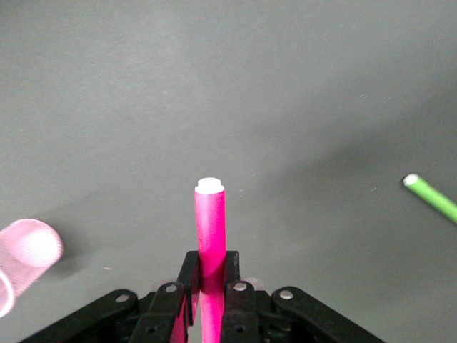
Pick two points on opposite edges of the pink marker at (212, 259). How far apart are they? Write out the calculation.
Real size ≈ 1.4 cm
Endpoints: (200, 260), (224, 259)
Apparent size = sqrt((224 - 200)^2 + (260 - 259)^2) = 24 px
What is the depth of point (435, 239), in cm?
37.7
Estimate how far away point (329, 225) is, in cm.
37.7
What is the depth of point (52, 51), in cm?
32.5
